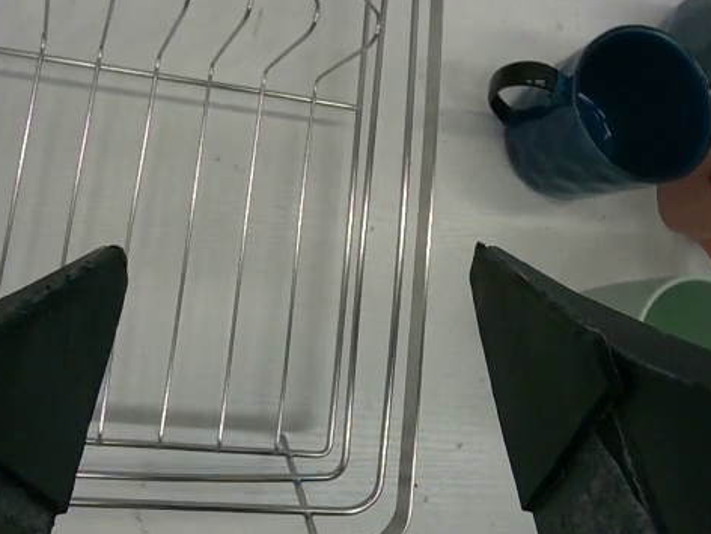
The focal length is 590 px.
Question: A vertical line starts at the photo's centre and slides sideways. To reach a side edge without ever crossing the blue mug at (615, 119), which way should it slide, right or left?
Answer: left

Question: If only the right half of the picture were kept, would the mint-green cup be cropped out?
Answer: no

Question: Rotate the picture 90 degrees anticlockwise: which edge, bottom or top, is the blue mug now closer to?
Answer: top

